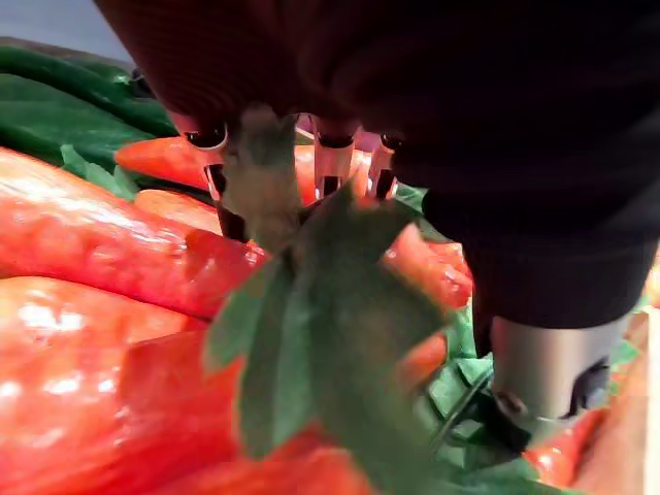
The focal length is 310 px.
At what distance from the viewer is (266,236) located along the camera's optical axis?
12.1 centimetres

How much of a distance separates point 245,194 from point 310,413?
73 millimetres

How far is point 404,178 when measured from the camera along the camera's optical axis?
0.215ft

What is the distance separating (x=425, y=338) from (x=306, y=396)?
5.1cm

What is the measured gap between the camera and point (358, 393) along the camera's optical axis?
0.103m

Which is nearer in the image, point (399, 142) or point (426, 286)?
point (399, 142)

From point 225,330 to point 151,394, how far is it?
2.5 cm

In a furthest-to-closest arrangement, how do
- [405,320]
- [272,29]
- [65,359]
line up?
[405,320], [65,359], [272,29]

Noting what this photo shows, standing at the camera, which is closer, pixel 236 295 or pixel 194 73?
pixel 194 73

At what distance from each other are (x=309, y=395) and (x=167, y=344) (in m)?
0.047

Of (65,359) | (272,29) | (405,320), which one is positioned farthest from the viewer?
(405,320)

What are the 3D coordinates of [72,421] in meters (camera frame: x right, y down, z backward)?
(-0.065, 0.040, -0.076)

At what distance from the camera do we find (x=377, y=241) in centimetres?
12.8

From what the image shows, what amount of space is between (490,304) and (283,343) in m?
0.063

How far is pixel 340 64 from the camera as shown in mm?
53

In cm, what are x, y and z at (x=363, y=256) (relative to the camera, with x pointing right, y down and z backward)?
(1.0, -0.1, -12.4)

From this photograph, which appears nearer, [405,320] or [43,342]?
[43,342]

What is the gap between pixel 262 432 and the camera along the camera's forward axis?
3.49 inches

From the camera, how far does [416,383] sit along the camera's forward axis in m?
0.119

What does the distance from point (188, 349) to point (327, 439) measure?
0.050 meters

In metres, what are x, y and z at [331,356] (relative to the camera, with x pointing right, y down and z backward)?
(-0.002, 0.033, -0.105)

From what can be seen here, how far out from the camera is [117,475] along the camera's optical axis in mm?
76

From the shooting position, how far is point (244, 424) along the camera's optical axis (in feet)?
0.294
